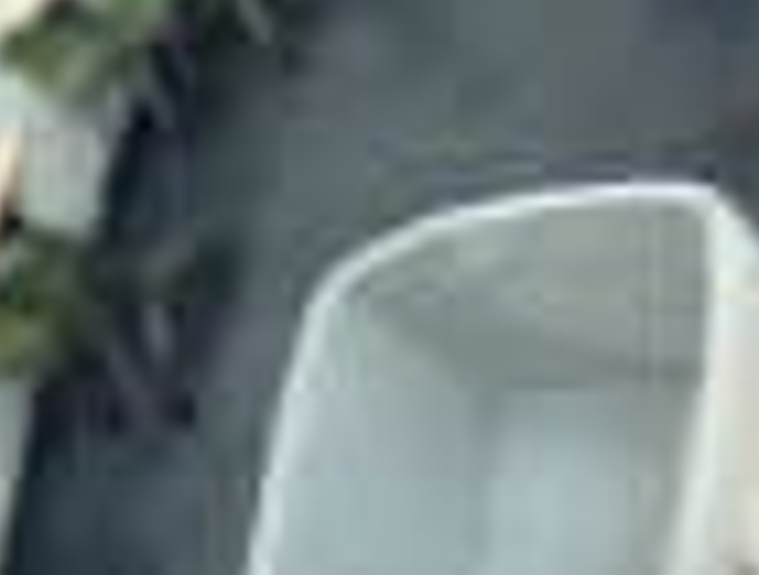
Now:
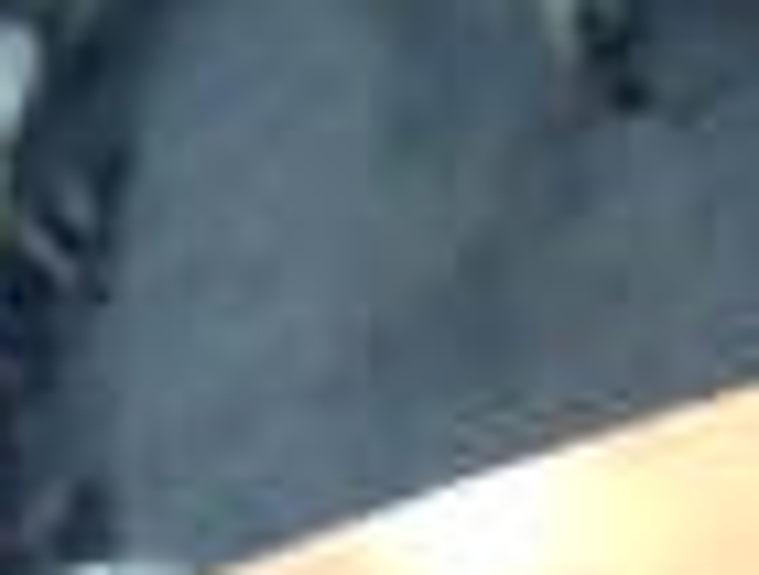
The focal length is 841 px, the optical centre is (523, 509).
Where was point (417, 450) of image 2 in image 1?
hidden
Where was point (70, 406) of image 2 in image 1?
[225, 160]
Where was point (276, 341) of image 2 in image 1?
[485, 157]
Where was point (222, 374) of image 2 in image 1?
[413, 173]
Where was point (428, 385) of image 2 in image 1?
hidden
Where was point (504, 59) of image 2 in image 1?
out of view
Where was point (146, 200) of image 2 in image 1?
out of view
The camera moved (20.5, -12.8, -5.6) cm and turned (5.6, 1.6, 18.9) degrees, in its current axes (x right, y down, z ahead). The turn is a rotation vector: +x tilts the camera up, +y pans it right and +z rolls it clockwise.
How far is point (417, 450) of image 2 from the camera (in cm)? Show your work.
In image 1: hidden, so can't triangulate
Estimated depth ~ 143.3 cm
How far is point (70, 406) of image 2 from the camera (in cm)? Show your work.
In image 1: (225, 160)
Lens distortion: too large to triangulate
Estimated depth ~ 229.9 cm
